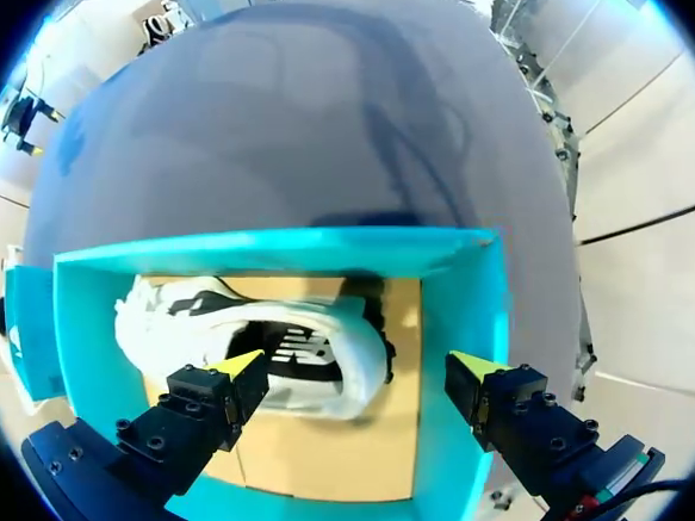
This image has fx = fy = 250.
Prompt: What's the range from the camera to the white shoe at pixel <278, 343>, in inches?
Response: The camera is 7.6 in from the white shoe at pixel <278, 343>.

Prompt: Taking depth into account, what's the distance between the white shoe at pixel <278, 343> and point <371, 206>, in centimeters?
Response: Somewhere around 15.8 cm.

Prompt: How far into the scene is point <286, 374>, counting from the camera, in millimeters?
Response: About 189 mm.

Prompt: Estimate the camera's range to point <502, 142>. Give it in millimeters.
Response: Approximately 259 mm.

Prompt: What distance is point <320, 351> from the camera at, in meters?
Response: Close to 0.193 m.

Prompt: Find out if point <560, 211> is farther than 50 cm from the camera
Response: Nope

